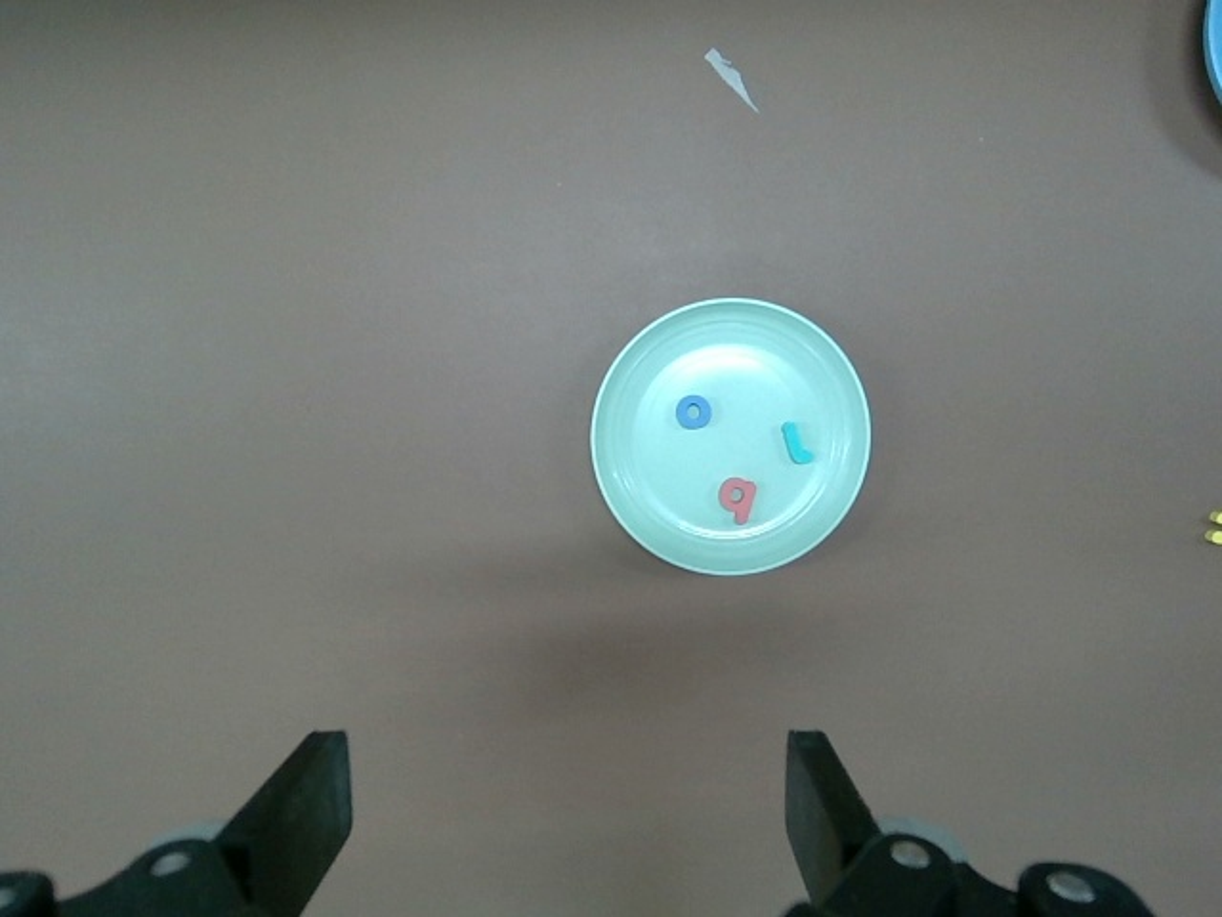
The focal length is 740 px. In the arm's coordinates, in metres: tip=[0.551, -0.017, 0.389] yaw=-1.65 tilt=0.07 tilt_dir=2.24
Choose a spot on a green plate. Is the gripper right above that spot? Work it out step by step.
Green plate: pixel (732, 411)
Going straight down, the gripper lands at: (631, 479)
Error right in the image ≈ 0.075 m
Error up in the image ≈ 0.047 m
Image right, in the arm's axes = (cos(yaw), sin(yaw)) = (cos(-1.65), sin(-1.65)) = (-0.079, -0.997)
Image up, in the arm's axes = (-sin(yaw), cos(yaw)) = (0.997, -0.079)
Move = error right · image right + error up · image up = 0.075 · (-0.079, -0.997) + 0.047 · (0.997, -0.079) = (0.041, -0.078) m
Goal = tip + move = (0.551, -0.017) + (0.041, -0.078) = (0.592, -0.095) m
Distance to move = √(0.041² + (-0.078)²) = 0.088 m
Lined up (within 0.02 m)? 0.088 ≥ 0.02, so no
